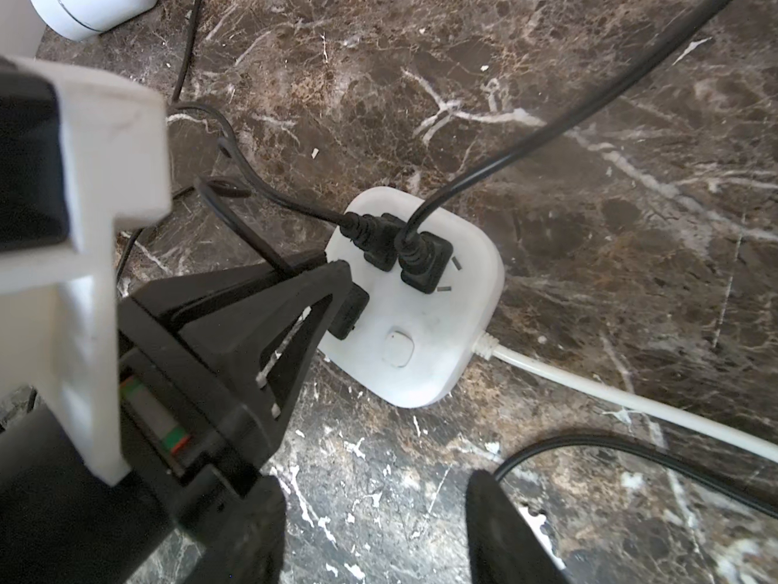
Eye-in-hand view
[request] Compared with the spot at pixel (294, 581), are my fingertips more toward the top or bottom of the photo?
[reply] top
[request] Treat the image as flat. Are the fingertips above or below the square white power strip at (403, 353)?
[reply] below
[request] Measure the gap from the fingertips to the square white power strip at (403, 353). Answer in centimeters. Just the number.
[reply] 10.9
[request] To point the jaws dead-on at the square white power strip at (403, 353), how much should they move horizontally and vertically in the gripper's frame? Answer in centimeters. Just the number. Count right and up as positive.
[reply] 1.5, -3.7
